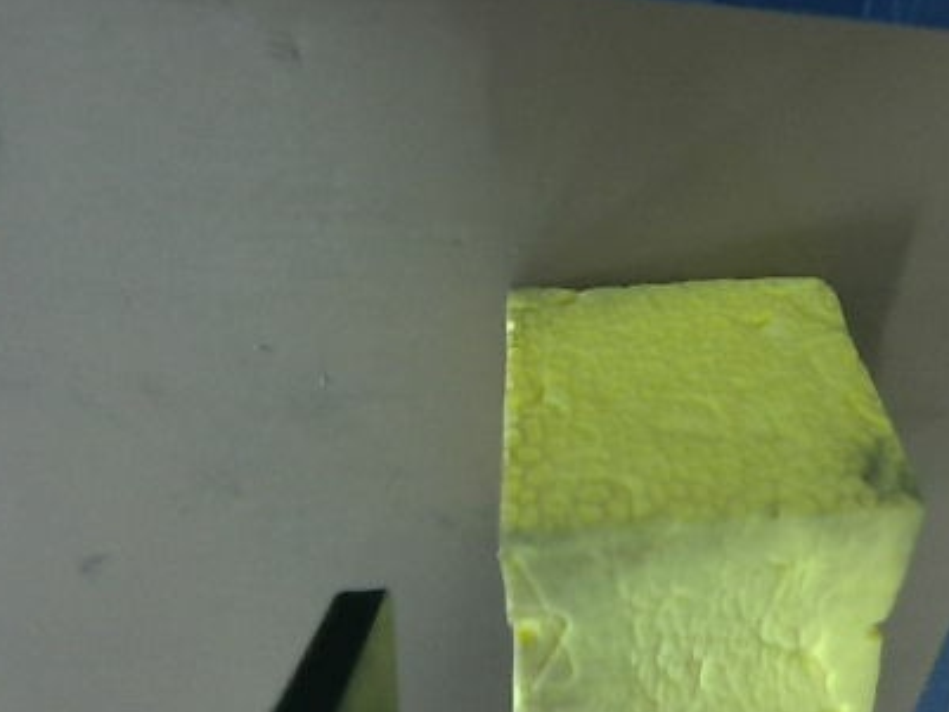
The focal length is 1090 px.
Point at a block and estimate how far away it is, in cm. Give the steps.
Pixel: (715, 514)
Endpoints: (501, 540), (920, 520)
Span in pixels = √((920 - 501)² + (540 - 520)²) = 419 px
Physical span ≈ 5.9 cm
Distance from the camera = focal length × physical span / span in pixels = 1090 × 5.9 / 419 = 15.3 cm
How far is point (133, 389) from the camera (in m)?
0.203
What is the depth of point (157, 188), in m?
0.183
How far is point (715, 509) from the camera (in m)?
0.153
